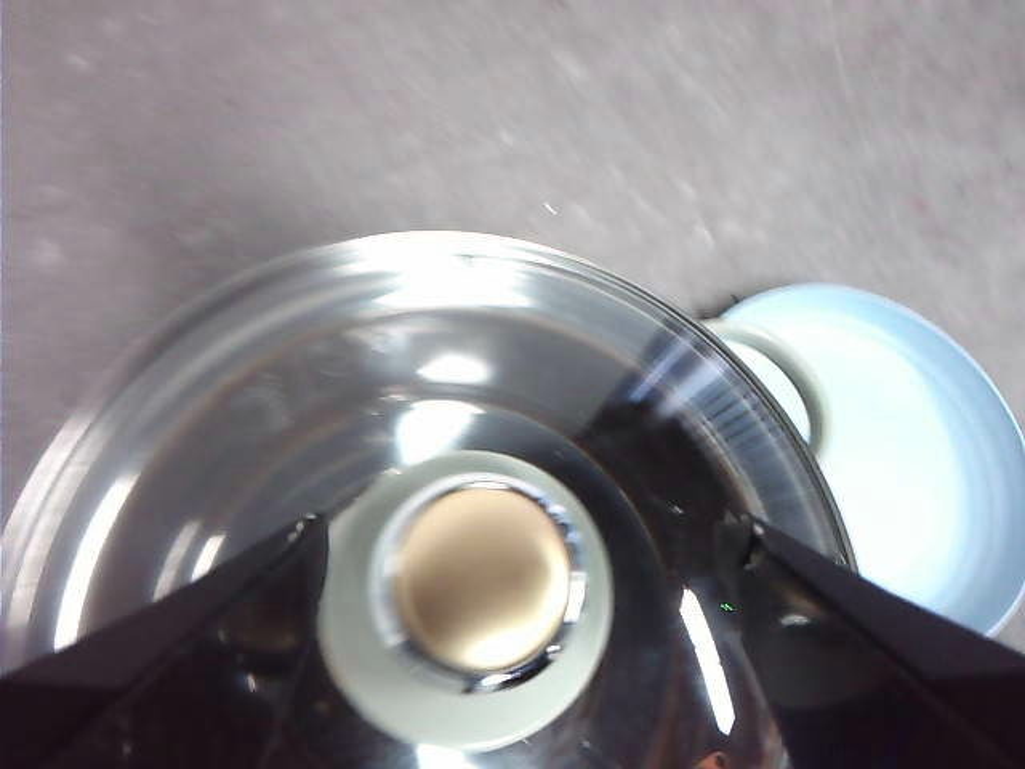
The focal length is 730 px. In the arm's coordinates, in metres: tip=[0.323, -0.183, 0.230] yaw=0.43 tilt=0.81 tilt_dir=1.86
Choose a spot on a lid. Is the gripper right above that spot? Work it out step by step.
Lid: at (364, 375)
Where the gripper would land: (506, 564)
Offset right in the picture: about -0.043 m
Offset up in the picture: about 0.084 m
Picture right, in the arm's axes = (cos(yaw), sin(yaw)) = (cos(0.43), sin(0.43)) = (0.909, 0.417)
Picture up, in the arm's axes = (-sin(yaw), cos(yaw)) = (-0.417, 0.909)
Move = offset right * picture right + offset up * picture up = -0.043 * (0.909, 0.417) + 0.084 * (-0.417, 0.909) = (-0.074, 0.058) m
New position = tip + move = (0.323, -0.183) + (-0.074, 0.058) = (0.249, -0.125) m
Length of the move = sqrt((-0.074)^2 + 0.058^2) = 0.094 m
Lined up (within 0.02 m)? 0.094 >= 0.02, so no
